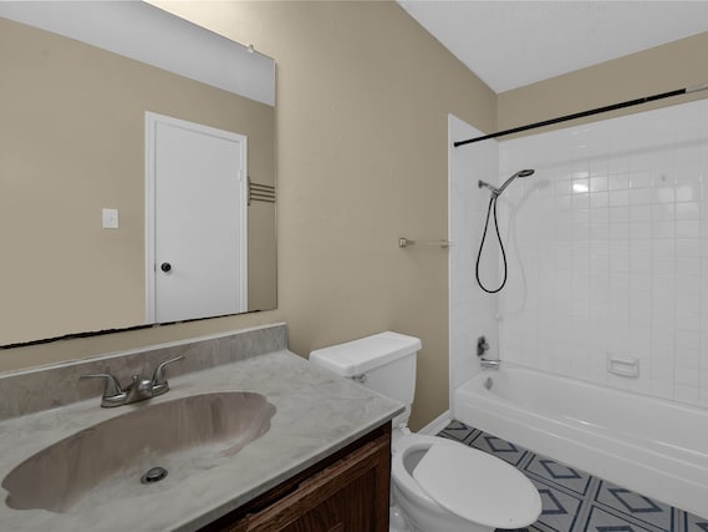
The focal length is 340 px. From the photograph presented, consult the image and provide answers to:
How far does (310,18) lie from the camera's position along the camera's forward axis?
4.51ft

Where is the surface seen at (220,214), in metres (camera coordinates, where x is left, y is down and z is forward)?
(0.44, -0.17, 1.11)

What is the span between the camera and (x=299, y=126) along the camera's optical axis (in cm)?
133

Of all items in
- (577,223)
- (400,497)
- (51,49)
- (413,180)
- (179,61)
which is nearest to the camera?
(51,49)

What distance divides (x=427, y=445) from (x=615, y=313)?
69.9 inches

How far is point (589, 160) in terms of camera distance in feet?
7.86

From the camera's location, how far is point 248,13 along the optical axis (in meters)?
1.18

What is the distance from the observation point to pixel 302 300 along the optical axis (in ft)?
4.45

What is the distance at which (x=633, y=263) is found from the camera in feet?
7.38

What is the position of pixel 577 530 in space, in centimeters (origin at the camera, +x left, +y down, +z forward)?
(-95, 112, 145)

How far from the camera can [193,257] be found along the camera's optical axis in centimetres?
106

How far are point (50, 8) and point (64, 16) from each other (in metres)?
0.03

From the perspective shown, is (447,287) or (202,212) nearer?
(202,212)

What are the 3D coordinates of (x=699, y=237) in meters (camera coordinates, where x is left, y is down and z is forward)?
(-2.06, -0.17, 2.05)

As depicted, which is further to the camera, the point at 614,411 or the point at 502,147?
the point at 502,147

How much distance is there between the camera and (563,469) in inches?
71.8

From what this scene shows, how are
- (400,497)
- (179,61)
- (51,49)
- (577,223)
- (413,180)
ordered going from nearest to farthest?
(51,49), (179,61), (400,497), (413,180), (577,223)

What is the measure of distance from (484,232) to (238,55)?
201 cm

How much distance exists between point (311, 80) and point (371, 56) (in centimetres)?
46

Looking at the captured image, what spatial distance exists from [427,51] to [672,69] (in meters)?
1.55

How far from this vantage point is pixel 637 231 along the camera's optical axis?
2227mm

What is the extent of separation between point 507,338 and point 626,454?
117 cm
